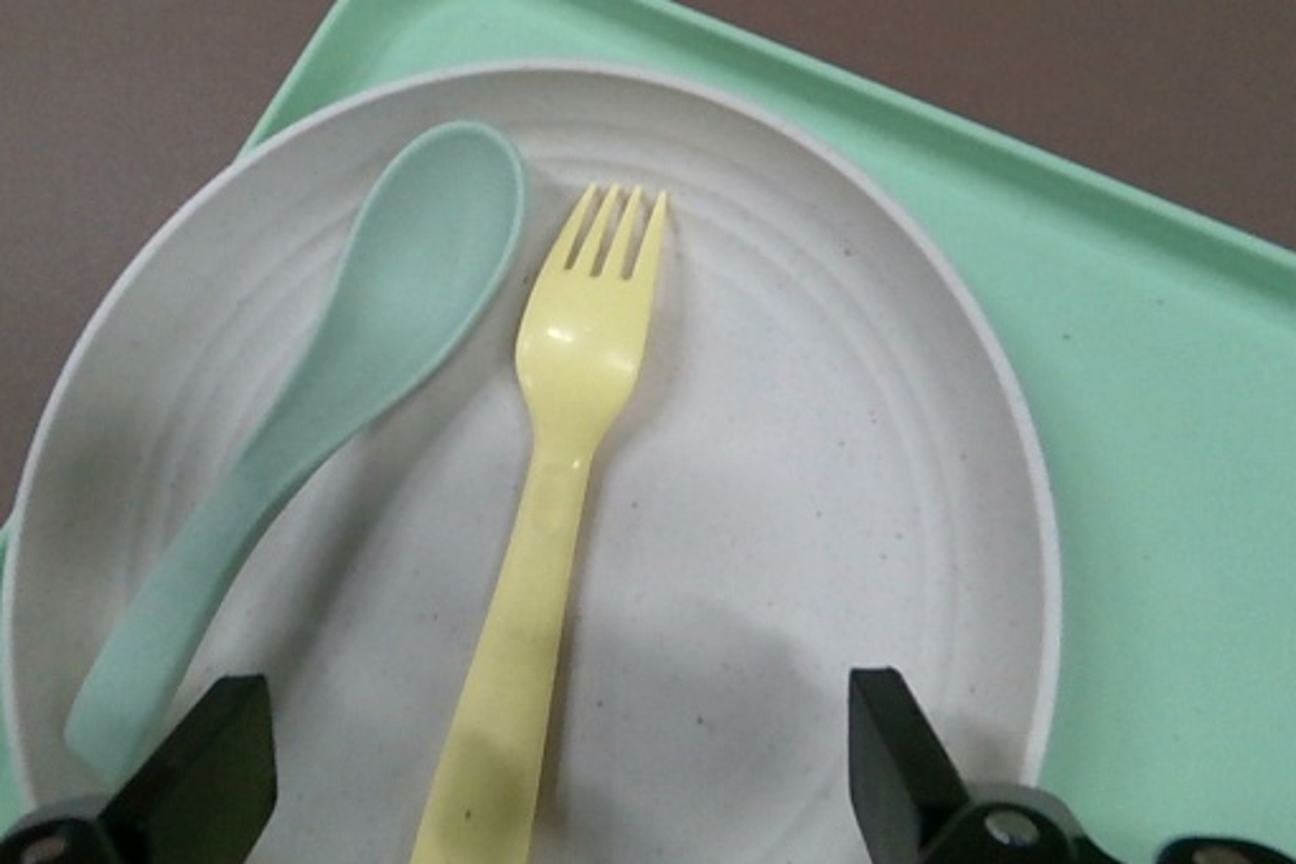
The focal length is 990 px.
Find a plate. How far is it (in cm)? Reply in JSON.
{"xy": [822, 501], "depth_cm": 19.2}
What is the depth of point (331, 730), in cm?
19.9
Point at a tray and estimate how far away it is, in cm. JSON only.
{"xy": [1236, 395], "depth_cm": 18.9}
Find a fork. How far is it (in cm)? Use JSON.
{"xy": [580, 349], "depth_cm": 19.7}
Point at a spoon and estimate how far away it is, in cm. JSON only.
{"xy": [433, 242], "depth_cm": 20.5}
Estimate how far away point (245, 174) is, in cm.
20.5
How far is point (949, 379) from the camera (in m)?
0.180
